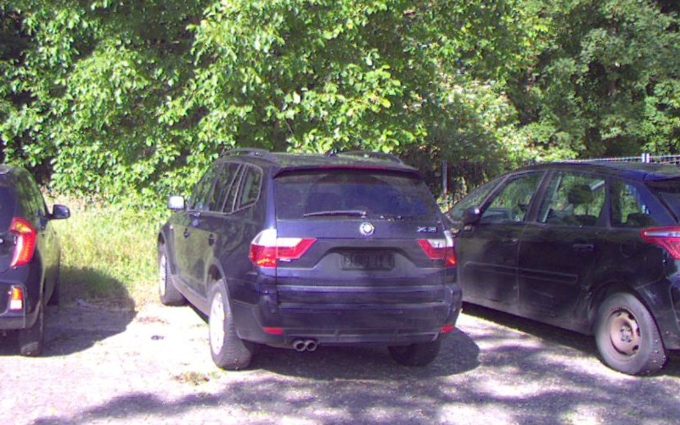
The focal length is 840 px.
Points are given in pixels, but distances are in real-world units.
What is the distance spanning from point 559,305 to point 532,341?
1.36 feet

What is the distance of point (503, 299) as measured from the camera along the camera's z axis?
8594 millimetres

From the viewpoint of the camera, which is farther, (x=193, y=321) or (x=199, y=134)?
(x=199, y=134)

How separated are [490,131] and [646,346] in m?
18.3

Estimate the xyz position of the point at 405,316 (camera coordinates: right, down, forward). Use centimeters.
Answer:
(44, 72, 626)

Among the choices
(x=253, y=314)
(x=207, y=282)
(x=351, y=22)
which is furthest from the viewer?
(x=351, y=22)

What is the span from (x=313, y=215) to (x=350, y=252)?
407mm

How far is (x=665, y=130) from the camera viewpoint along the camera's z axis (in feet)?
106

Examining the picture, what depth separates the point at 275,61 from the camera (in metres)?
13.1

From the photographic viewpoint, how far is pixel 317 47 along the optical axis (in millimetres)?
15123

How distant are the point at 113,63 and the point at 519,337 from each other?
8521 millimetres

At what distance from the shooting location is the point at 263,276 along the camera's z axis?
590cm

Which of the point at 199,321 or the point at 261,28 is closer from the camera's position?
the point at 199,321

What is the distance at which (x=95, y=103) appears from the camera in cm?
1409

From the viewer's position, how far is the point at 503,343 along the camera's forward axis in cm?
802

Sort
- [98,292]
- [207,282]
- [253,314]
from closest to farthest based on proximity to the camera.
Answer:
[253,314] → [207,282] → [98,292]

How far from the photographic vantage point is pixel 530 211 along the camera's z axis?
8.48 m

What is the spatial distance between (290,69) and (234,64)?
4.01ft

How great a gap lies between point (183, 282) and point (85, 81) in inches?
294

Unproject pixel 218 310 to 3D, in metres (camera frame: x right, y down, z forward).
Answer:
(-0.94, 0.72, 6.41)

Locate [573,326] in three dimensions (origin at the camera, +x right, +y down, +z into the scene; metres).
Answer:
(1.95, 0.94, 7.83)

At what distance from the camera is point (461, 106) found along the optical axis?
25.6 meters

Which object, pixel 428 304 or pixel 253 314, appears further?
pixel 428 304
